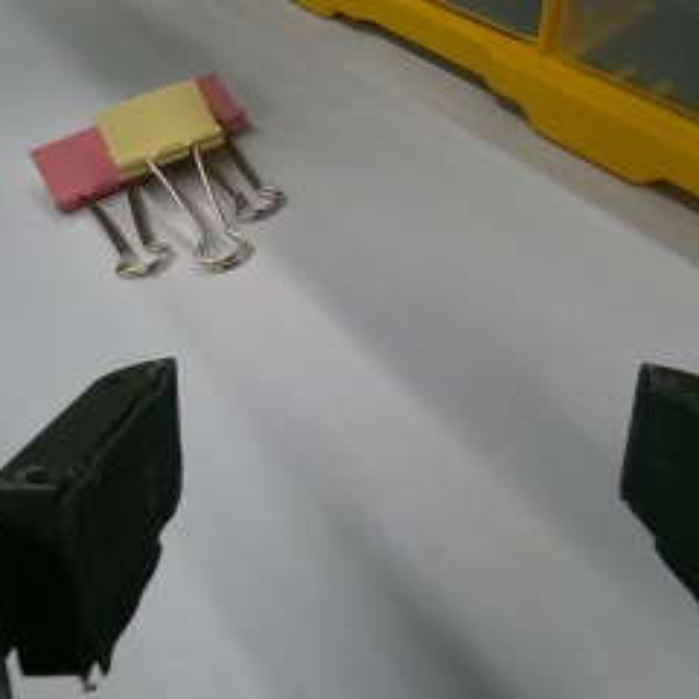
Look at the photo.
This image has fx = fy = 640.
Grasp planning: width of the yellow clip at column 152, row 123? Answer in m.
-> 0.027 m
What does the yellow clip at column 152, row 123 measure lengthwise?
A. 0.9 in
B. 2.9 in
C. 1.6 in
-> C.
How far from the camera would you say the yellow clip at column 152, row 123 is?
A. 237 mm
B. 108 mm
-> A.
